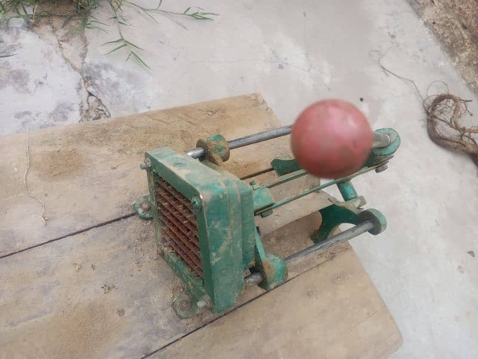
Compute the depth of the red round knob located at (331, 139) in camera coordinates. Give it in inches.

14.2

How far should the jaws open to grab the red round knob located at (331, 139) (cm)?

4.9

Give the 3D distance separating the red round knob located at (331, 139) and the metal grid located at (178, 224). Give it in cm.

22.8

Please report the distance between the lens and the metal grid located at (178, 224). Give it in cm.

54.8

